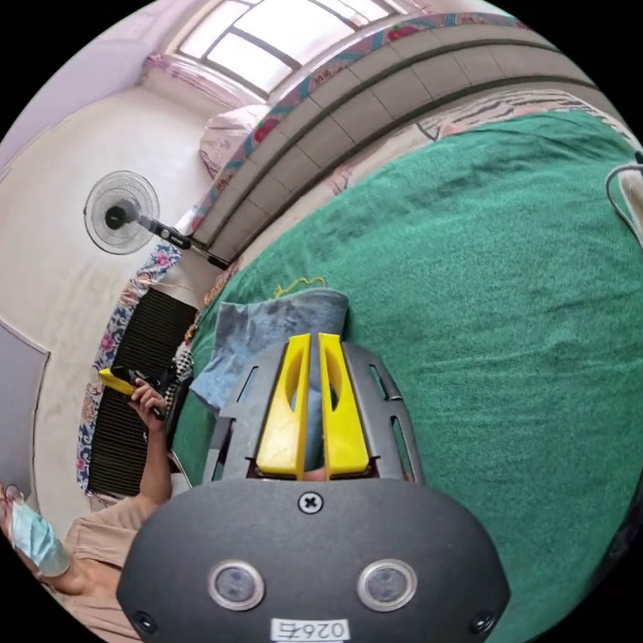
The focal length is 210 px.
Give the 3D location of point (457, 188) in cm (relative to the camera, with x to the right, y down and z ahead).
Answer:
(25.5, -25.6, 31.6)

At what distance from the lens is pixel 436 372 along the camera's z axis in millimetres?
240

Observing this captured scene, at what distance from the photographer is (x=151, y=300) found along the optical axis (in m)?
1.493

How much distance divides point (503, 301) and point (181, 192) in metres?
3.092

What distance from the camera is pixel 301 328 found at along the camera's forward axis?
0.380 meters

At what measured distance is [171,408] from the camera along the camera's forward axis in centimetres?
96.4

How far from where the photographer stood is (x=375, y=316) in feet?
1.133

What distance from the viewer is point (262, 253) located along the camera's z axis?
914 mm

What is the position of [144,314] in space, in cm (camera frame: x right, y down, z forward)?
(-147.0, -9.5, 142.6)

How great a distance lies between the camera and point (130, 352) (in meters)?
1.291

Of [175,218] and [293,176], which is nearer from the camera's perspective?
[293,176]

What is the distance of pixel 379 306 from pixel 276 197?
5.171ft

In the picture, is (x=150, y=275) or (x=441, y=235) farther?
(x=150, y=275)

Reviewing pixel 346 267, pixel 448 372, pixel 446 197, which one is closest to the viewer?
pixel 448 372

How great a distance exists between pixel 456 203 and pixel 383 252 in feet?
0.553

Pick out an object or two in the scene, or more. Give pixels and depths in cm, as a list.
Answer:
- green bed cover [497,292]: 22.0 cm

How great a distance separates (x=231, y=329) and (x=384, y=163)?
71.4 centimetres

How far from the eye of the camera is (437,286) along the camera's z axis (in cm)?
28.5
